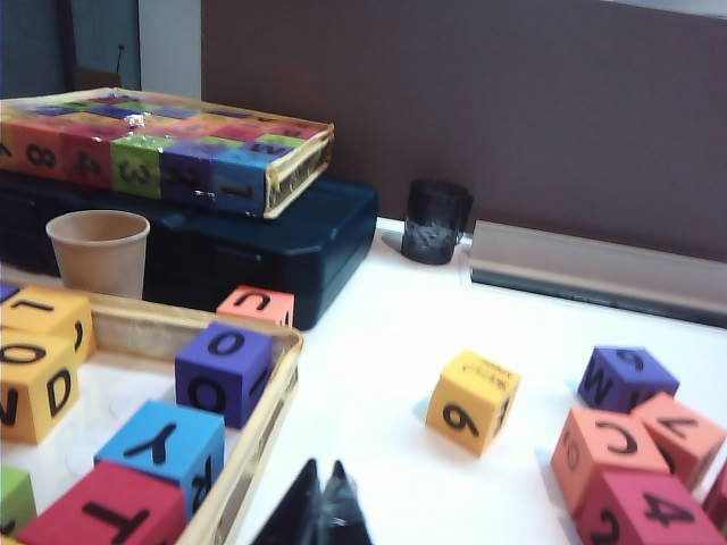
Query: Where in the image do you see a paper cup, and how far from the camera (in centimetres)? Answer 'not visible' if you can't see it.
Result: column 98, row 251, 40.8 centimeters
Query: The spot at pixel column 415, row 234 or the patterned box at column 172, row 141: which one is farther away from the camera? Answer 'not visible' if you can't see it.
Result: The spot at pixel column 415, row 234
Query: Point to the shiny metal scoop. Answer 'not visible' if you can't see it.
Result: not visible
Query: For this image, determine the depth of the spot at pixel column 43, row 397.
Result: 33.2 centimeters
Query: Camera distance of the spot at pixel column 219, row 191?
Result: 50.0 centimeters
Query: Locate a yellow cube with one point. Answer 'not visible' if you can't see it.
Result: column 471, row 400
